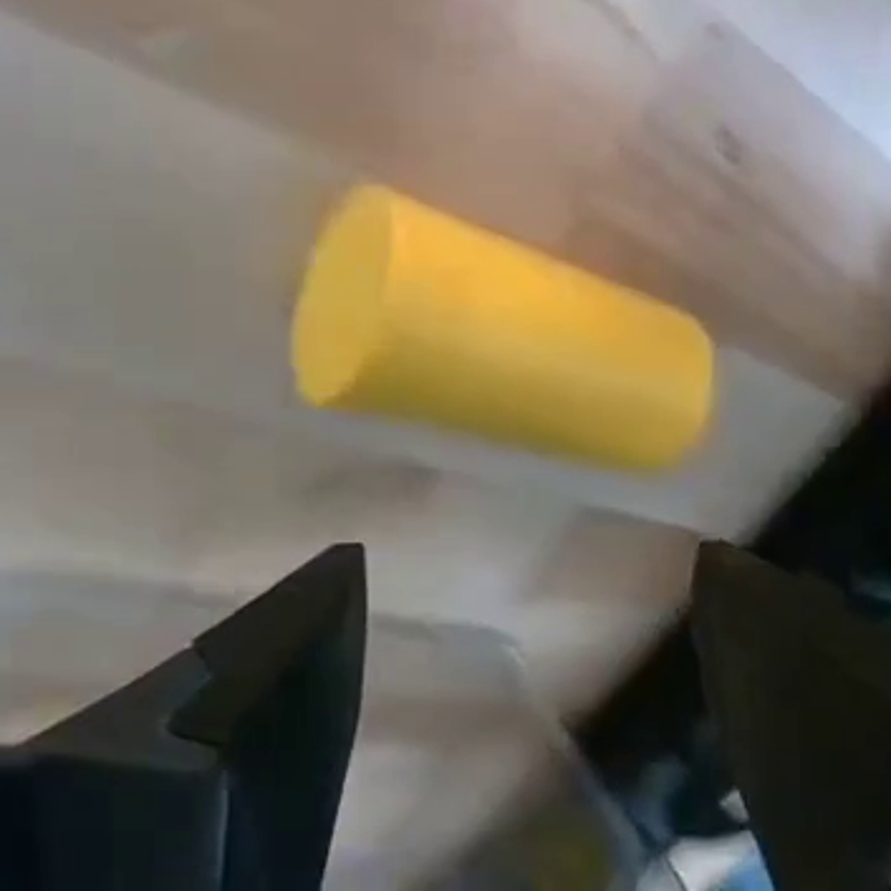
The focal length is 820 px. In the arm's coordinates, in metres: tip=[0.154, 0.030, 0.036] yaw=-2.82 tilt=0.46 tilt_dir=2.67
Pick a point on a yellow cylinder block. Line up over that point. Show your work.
Yellow cylinder block: at (498, 362)
Where the gripper would land: (417, 376)
Error right in the image ≈ 0.003 m
Error up in the image ≈ 0.022 m
Image right, in the arm's axes = (cos(yaw), sin(yaw)) = (cos(-2.82), sin(-2.82)) = (-0.949, -0.316)
Image up, in the arm's axes = (-sin(yaw), cos(yaw)) = (0.316, -0.949)
Move = error right × image right + error up × image up = 0.003 × (-0.949, -0.316) + 0.022 × (0.316, -0.949) = (0.004, -0.022) m
New position = tip + move = (0.154, 0.030) + (0.004, -0.022) = (0.158, 0.008) m
Distance to move = √(0.004² + (-0.022)²) = 0.022 m
Lined up before the move (within 0.02 m)? 0.022 ≥ 0.02, so no
